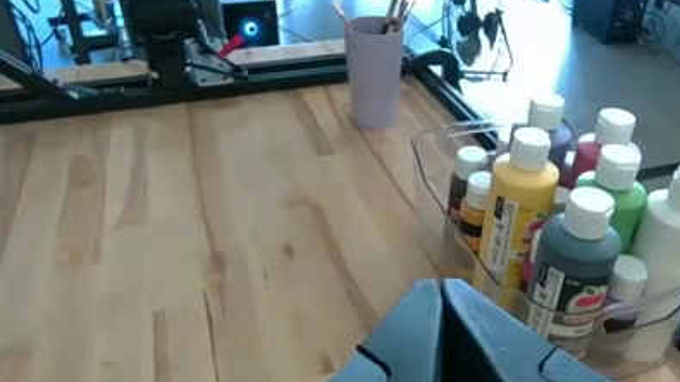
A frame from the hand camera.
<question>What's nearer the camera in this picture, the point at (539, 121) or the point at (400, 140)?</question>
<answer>The point at (539, 121).</answer>
